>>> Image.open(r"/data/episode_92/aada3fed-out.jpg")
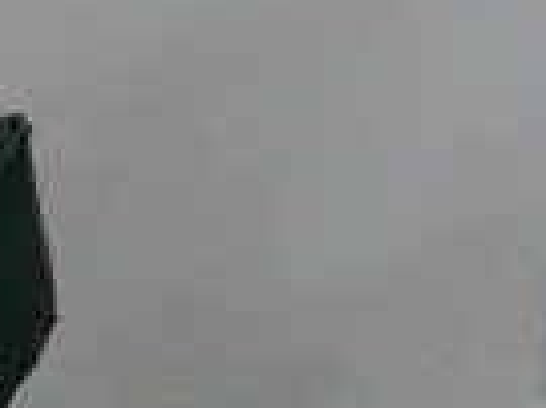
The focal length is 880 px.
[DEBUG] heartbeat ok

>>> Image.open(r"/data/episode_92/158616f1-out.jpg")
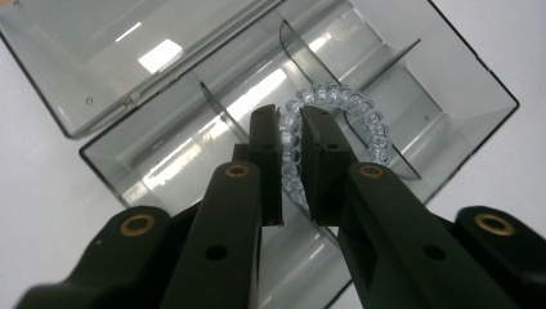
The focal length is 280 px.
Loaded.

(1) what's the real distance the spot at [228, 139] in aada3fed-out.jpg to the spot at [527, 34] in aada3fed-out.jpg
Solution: 7.0 centimeters
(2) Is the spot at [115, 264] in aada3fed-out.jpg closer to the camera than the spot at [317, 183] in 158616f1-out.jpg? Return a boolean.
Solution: false
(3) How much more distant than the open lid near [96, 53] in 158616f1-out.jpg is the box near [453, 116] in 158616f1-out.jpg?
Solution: 3.1 centimeters
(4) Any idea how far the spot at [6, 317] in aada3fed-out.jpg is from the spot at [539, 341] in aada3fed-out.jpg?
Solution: 9.8 centimeters
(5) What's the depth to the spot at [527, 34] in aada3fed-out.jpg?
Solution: 19.0 centimeters
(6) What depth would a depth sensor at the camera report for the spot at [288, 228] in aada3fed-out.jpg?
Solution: 16.4 centimeters
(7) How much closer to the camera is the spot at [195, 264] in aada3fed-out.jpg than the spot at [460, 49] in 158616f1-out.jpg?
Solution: 4.2 centimeters
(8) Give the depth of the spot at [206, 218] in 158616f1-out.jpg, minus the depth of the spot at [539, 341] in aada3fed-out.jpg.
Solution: -9.1 centimeters
